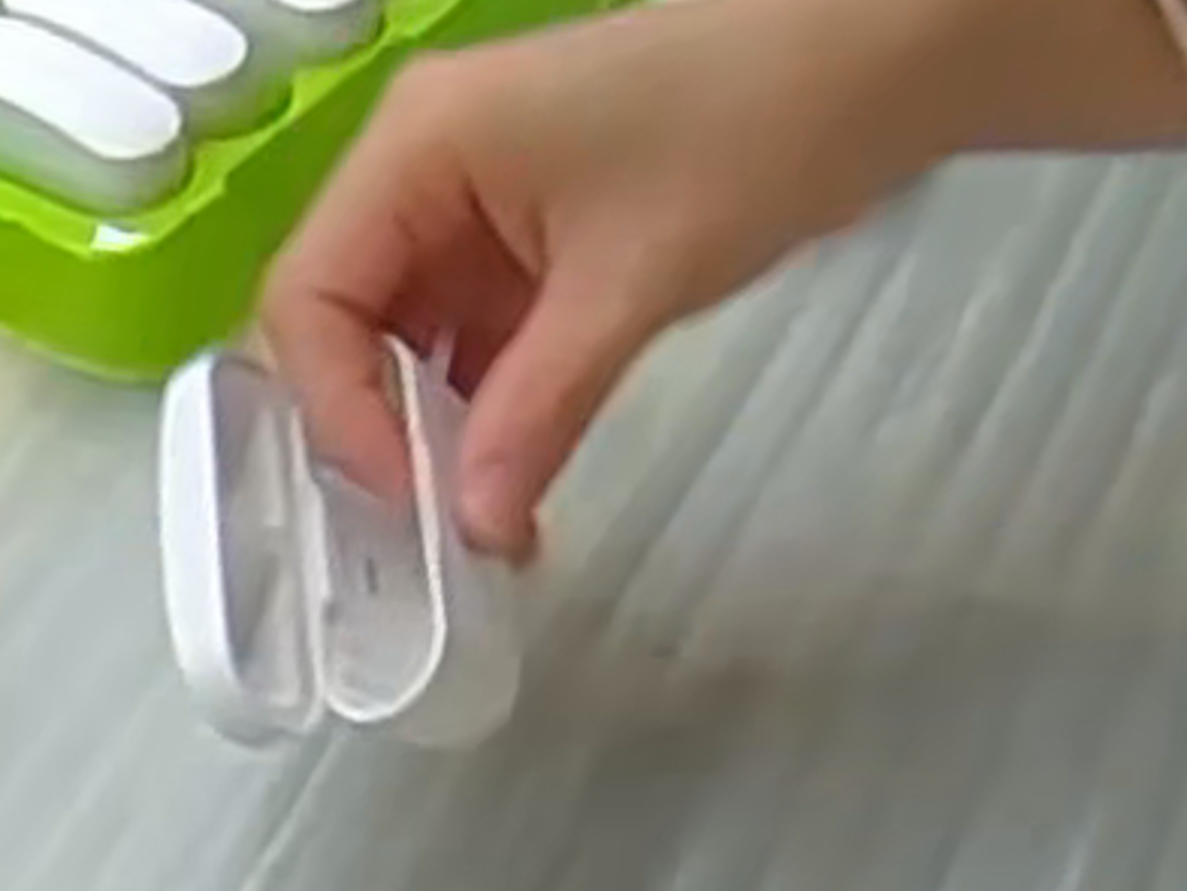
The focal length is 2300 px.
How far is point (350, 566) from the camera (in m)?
0.338
